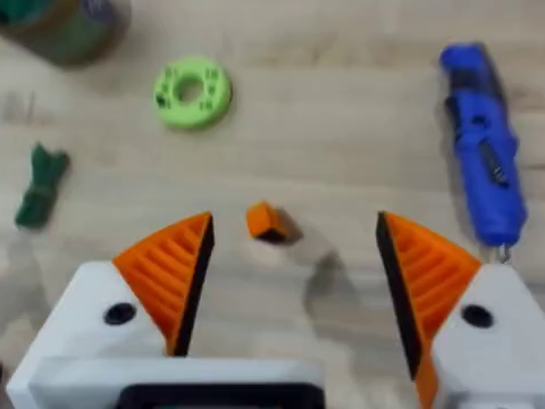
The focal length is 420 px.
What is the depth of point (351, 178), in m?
0.434
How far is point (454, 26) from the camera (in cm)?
45.2
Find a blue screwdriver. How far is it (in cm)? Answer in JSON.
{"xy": [483, 159], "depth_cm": 37.3}
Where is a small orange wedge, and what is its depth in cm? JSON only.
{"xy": [268, 220], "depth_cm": 35.9}
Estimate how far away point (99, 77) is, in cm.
52.4
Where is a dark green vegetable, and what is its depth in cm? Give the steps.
Position in the image: (40, 184)
Edges: (25, 228), (52, 153)
Size in pixels = sqrt((52 - 25)^2 + (228 - 153)^2) = 80 px
Real size: about 9.1 cm
Depth = focal length * real size / size in pixels = 420 * 9.1 / 80 = 47.8 cm
